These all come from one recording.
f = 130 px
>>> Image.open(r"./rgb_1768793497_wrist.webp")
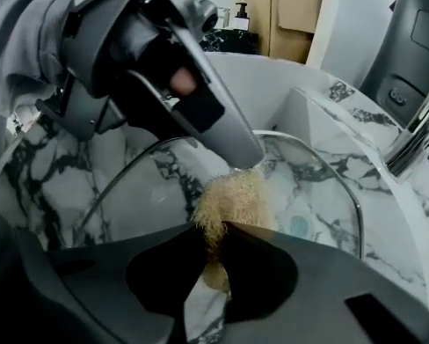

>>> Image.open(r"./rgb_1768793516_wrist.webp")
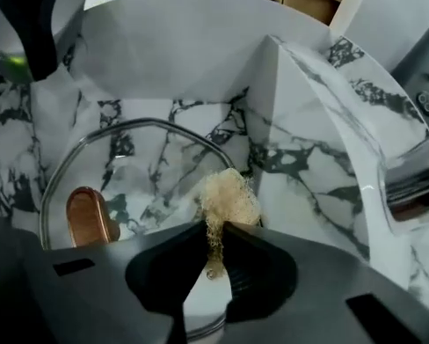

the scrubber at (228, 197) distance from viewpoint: 12.5 centimeters
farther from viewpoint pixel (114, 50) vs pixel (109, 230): pixel (114, 50)
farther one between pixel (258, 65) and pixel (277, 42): pixel (258, 65)
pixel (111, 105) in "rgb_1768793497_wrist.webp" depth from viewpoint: 6.6 centimeters
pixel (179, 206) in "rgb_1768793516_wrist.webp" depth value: 15.8 centimeters
